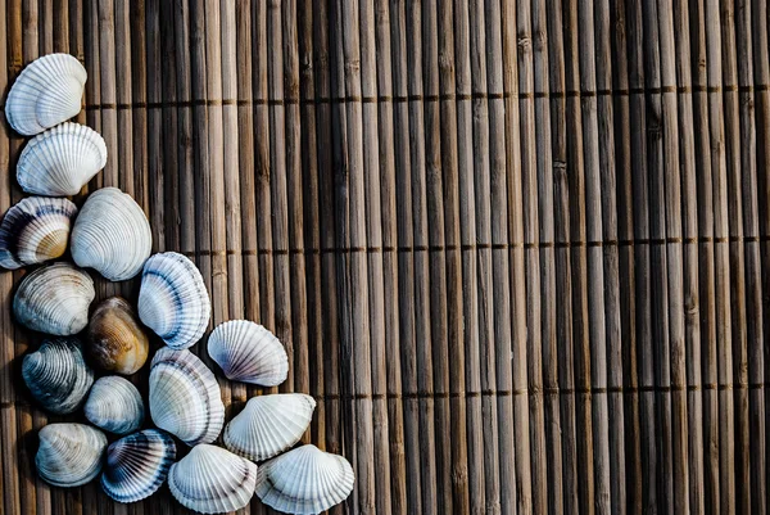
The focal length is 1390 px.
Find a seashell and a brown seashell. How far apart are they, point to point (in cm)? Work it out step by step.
Seashell: pixel (185, 397), depth ~ 43.0 cm
Brown seashell: pixel (117, 338), depth ~ 43.1 cm
Difference in the image plane ~ 2.8 cm
Depth difference = 43.1 - 43.0 = 0.1 cm
Straight-line distance = sqrt(difference in the image plane**2 + depth difference**2) = sqrt(2.8**2 + 0.1**2) = 2.8 cm
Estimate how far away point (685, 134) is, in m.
0.439
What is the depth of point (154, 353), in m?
0.438
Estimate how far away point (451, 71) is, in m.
0.439
